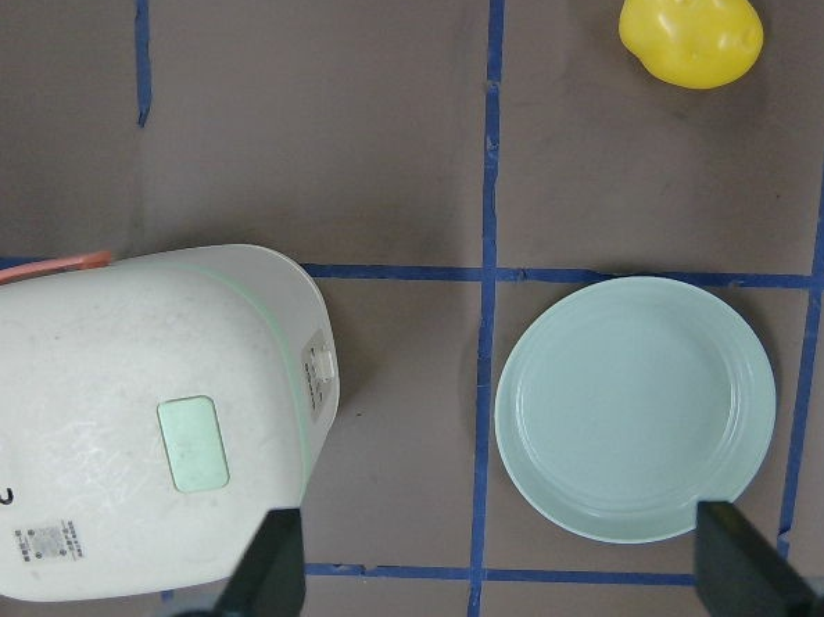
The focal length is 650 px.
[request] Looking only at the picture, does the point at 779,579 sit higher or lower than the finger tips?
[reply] The point at 779,579 is lower in the picture.
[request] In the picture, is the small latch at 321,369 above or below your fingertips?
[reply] The small latch at 321,369 appears above the fingertips in the picture.
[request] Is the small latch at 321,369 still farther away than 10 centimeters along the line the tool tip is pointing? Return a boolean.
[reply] true
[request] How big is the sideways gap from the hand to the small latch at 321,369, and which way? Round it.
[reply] Maybe 4 inches left.
